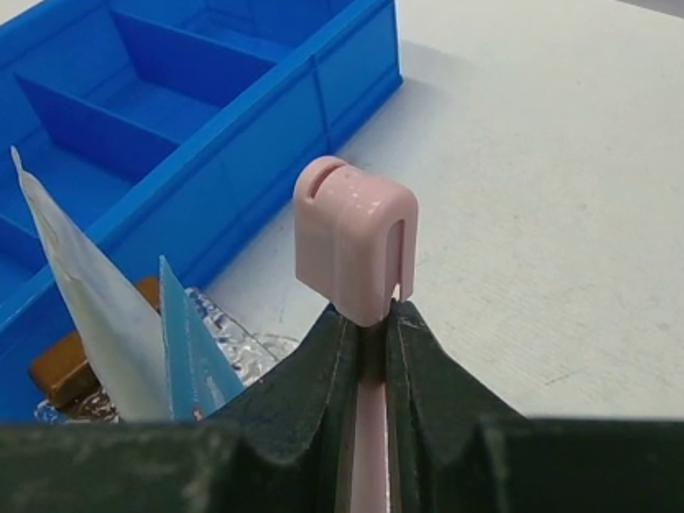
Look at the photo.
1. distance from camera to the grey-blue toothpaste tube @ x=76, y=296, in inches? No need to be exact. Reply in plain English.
The grey-blue toothpaste tube @ x=76, y=296 has a depth from the camera of 7 inches.
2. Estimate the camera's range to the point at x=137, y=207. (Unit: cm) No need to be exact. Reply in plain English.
The point at x=137, y=207 sits 29 centimetres from the camera.
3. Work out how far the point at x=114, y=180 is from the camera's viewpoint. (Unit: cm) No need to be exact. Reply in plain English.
Looking through the camera, the point at x=114, y=180 is about 43 centimetres away.
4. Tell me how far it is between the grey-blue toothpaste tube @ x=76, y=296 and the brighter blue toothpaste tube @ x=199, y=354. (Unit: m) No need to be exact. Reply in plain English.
The distance separating the grey-blue toothpaste tube @ x=76, y=296 and the brighter blue toothpaste tube @ x=199, y=354 is roughly 0.04 metres.
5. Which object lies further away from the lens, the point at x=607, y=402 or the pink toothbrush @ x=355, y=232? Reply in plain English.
Of the point at x=607, y=402 and the pink toothbrush @ x=355, y=232, the more remote from the camera is the point at x=607, y=402.
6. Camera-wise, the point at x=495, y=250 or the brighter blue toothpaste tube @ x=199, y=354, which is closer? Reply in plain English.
Between the brighter blue toothpaste tube @ x=199, y=354 and the point at x=495, y=250, the nearer to the camera turns out to be the brighter blue toothpaste tube @ x=199, y=354.
